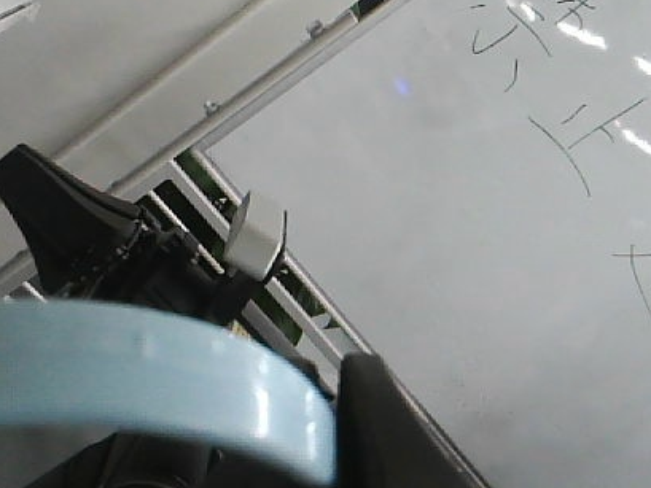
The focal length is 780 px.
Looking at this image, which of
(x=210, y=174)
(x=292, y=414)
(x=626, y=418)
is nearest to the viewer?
(x=292, y=414)

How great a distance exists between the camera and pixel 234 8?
1.456 meters

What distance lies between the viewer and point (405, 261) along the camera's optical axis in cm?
132.5

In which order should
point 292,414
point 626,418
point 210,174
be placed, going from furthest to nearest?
1. point 626,418
2. point 210,174
3. point 292,414

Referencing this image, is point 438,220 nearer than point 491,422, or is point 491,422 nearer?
point 438,220

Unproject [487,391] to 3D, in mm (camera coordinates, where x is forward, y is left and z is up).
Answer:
(1422, -291, -266)

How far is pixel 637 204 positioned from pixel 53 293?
1.089 metres

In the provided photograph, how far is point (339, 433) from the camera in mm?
96

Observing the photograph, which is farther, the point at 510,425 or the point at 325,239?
the point at 510,425

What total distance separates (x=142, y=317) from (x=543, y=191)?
4.139 ft

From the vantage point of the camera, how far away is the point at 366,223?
4.256 ft

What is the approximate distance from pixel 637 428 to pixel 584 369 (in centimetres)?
16.4

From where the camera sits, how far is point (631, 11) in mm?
1172

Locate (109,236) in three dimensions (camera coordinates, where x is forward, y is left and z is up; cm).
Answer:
(42.0, 11.5, 0.4)

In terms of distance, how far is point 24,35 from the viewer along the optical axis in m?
1.456

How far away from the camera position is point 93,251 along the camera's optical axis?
16.64 inches

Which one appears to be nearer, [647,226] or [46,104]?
[647,226]

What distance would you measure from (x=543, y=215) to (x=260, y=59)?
2.000ft

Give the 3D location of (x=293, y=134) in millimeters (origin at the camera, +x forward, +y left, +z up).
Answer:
(1236, 51, 174)

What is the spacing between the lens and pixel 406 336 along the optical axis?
1.378m

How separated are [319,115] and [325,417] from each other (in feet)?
3.789

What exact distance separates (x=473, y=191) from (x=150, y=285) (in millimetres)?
926

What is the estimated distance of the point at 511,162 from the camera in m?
1.259
